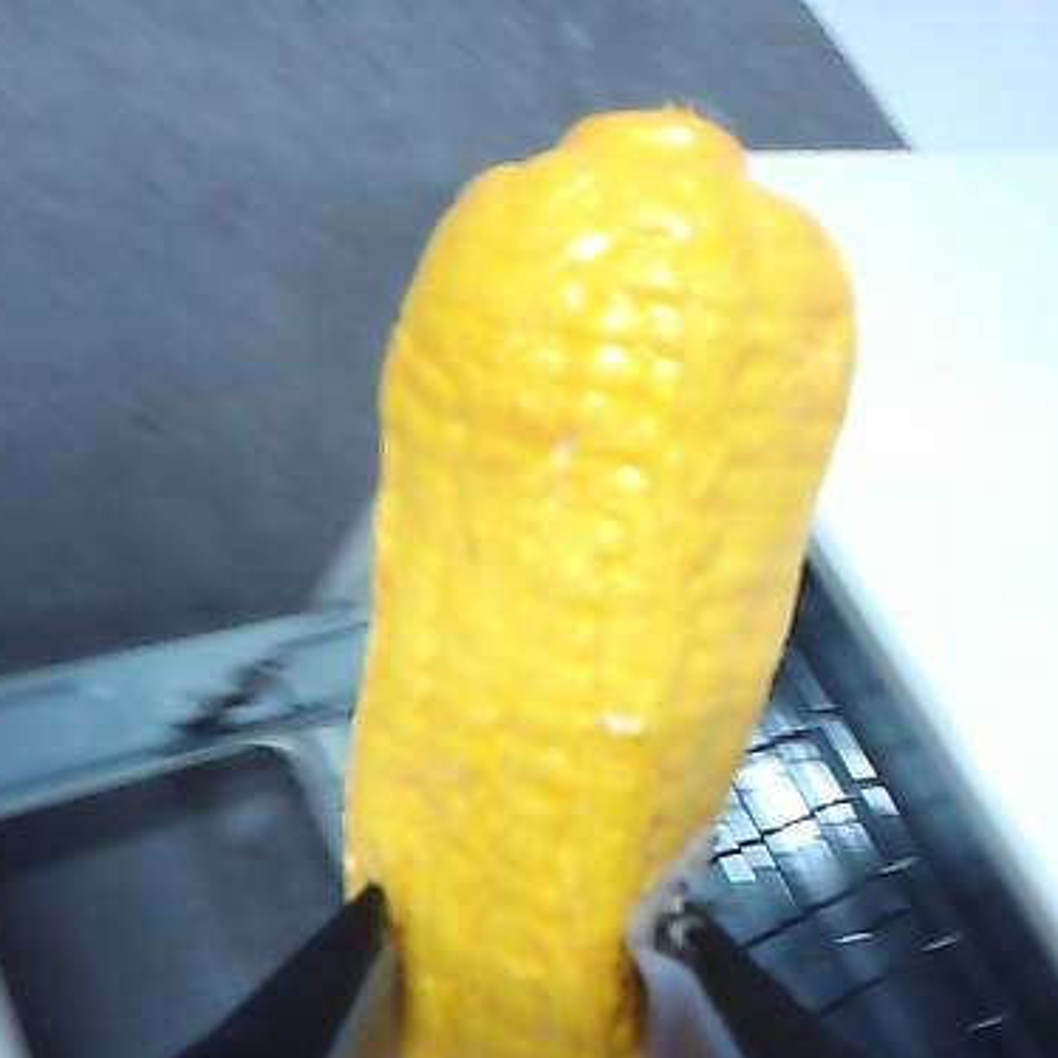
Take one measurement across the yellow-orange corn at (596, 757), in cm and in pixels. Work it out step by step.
Physical size ≈ 3.6 cm
Edges: (359, 697), (729, 791)
Size in the image = √((729 - 359)² + (791 - 697)²) = 382 px
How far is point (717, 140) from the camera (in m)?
0.10
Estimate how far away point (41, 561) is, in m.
0.37
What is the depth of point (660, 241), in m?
0.10
